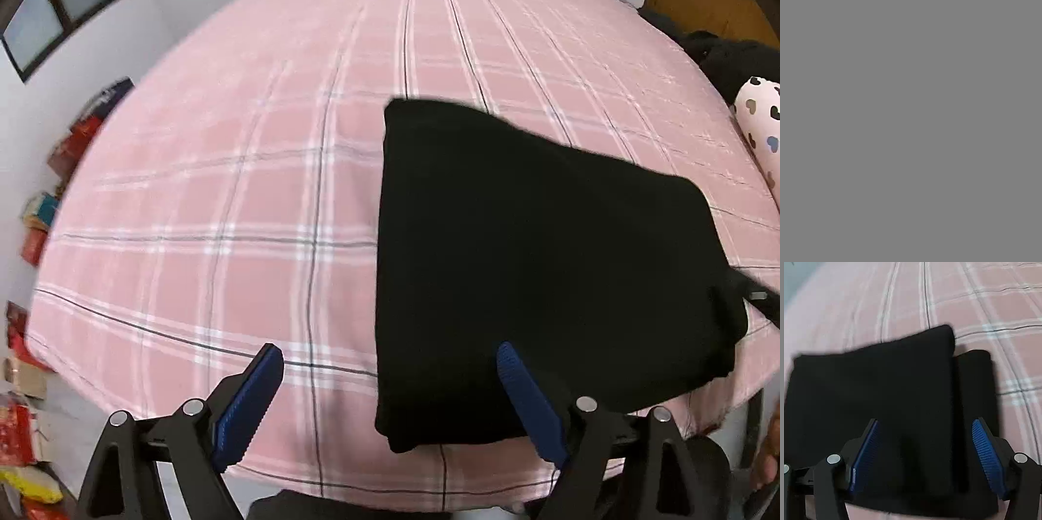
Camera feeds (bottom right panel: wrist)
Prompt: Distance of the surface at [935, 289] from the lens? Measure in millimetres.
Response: 296

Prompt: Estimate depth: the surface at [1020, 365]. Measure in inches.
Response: 7.0

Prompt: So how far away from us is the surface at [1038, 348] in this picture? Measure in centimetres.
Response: 17.3

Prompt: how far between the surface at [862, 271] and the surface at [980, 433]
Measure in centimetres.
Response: 63.2

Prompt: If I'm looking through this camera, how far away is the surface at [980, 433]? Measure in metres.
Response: 0.103

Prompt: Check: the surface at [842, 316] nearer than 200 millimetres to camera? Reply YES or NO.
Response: NO

